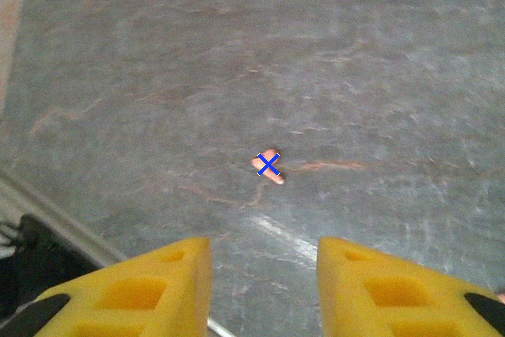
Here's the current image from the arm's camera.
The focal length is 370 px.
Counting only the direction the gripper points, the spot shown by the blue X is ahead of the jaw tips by 0.202 metres.
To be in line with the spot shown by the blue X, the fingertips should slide 0.004 metres right.
